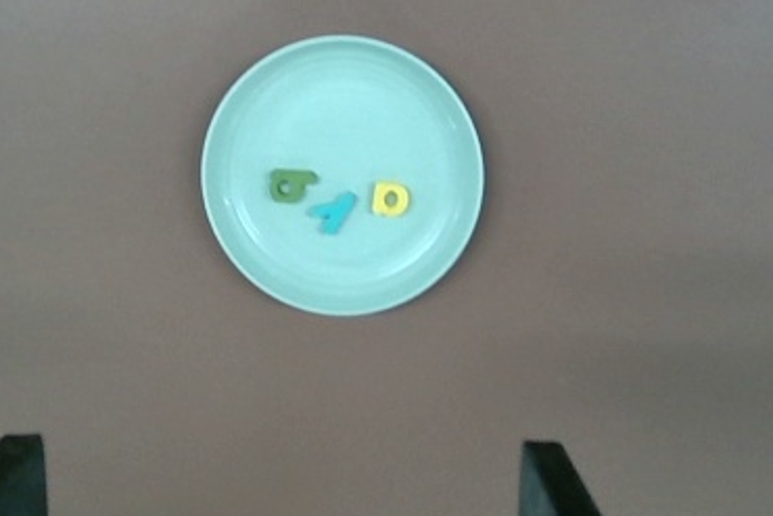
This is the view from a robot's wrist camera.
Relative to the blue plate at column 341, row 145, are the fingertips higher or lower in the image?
lower
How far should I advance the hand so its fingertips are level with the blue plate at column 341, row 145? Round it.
43 centimeters
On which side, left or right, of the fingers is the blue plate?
right
